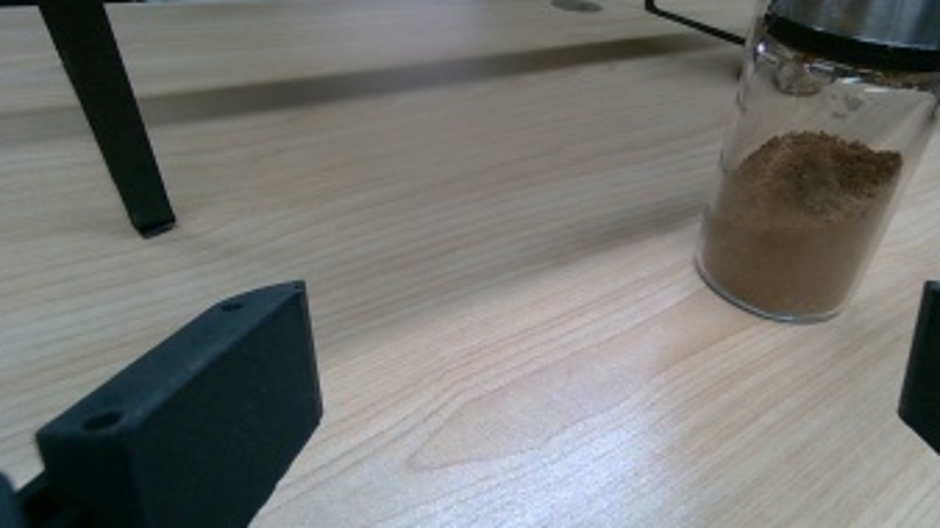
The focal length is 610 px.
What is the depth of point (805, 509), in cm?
17.5
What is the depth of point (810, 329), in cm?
24.9
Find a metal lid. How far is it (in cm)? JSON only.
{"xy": [894, 6], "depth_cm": 18.5}
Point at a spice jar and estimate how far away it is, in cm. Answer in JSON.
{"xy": [857, 51], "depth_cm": 19.6}
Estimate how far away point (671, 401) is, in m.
0.207
